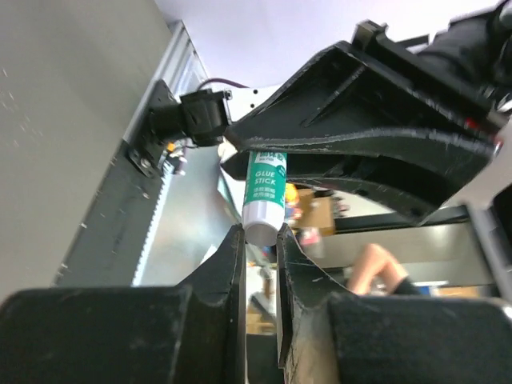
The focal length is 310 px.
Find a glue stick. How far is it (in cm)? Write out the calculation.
Location: (266, 183)
Edge pixels: (262, 246), (266, 152)
Size in pixels = sqrt((266 - 262)^2 + (246 - 152)^2) = 94 px
Physical size ≈ 4.4 cm
Distance = focal length * physical size / size in pixels = 310 * 4.4 / 94 = 14.5 cm
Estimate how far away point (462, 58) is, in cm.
18.2
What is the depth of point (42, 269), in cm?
32.2
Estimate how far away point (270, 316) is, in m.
1.023
